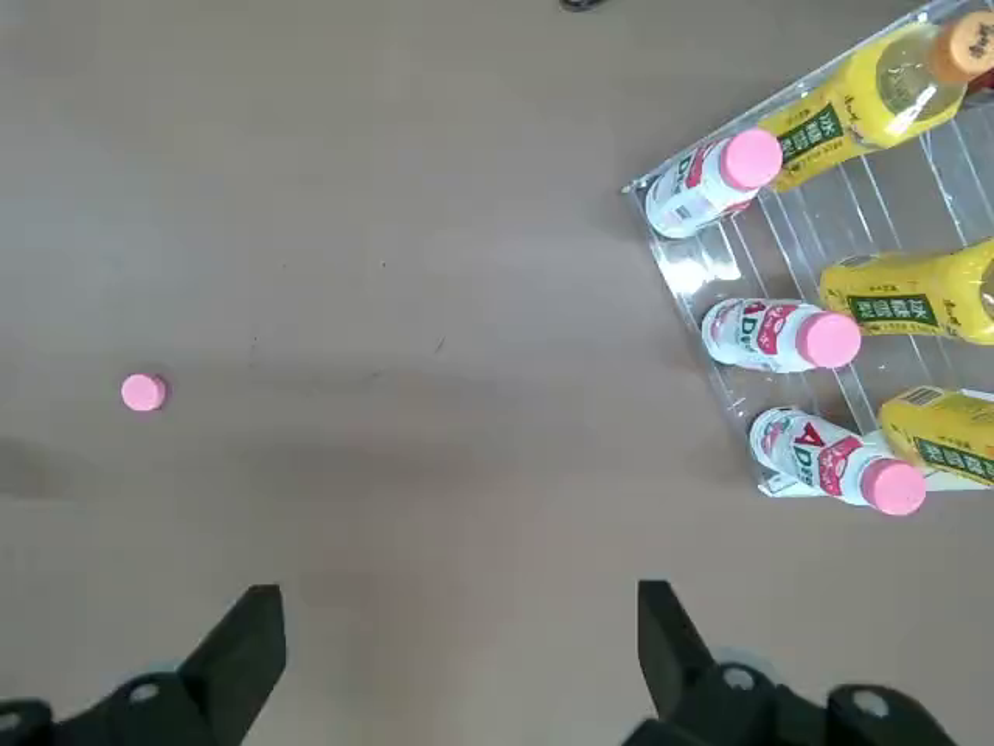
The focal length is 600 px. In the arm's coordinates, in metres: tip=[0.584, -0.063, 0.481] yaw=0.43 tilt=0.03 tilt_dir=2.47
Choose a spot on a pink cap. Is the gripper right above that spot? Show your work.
Pink cap: pixel (750, 162)
Spot straight below the gripper: (499, 389)
Gap right in the image ≈ 0.175 m
Gap up in the image ≈ 0.175 m
Image right, in the arm's axes = (cos(yaw), sin(yaw)) = (cos(0.43), sin(0.43)) = (0.909, 0.417)
Image up, in the arm's axes = (-sin(yaw), cos(yaw)) = (-0.417, 0.909)
Move = gap right × image right + gap up × image up = 0.175 × (0.909, 0.417) + 0.175 × (-0.417, 0.909) = (0.086, 0.232) m
Goal = tip + move = (0.584, -0.063) + (0.086, 0.232) = (0.670, 0.169) m
Distance to move = √(0.086² + 0.232²) = 0.247 m
Lined up (within 0.02 m)? 0.247 ≥ 0.02, so no
